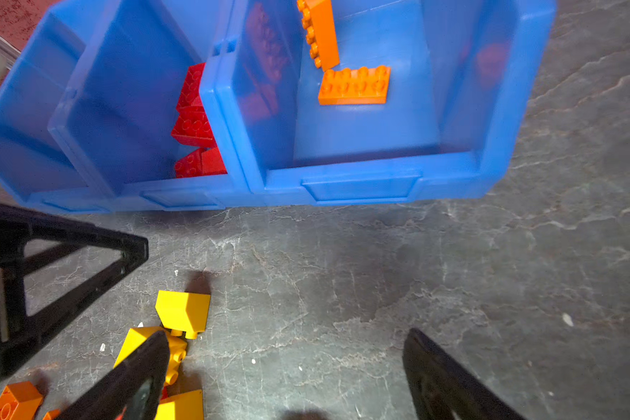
To nudge the orange brick at pixel (323, 58) with the gripper, which way should the gripper head, right or left, from the camera's view?
Answer: right
If this photo were mirrored left-to-right, would the orange brick at pixel (323, 58) then appear to the left of the yellow lego at pixel (180, 307)?
Answer: yes
